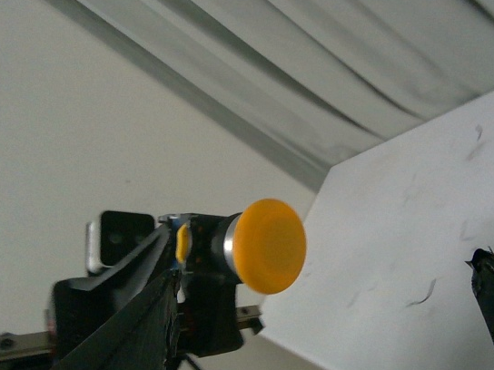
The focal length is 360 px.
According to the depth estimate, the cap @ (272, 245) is 14.1cm from the camera.
